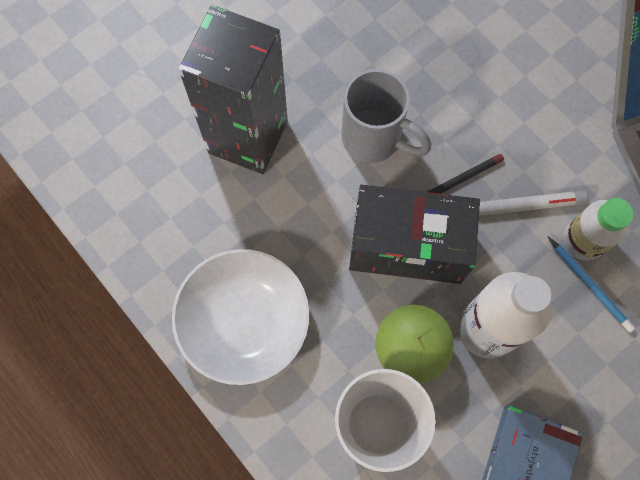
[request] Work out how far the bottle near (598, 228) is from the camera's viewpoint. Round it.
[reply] I'd say 75 cm.
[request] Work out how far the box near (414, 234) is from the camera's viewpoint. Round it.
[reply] I'd say 74 cm.
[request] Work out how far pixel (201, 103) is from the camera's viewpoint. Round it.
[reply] I'd say 72 cm.
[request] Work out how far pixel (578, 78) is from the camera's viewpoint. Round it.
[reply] I'd say 88 cm.
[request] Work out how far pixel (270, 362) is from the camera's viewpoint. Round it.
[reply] I'd say 77 cm.
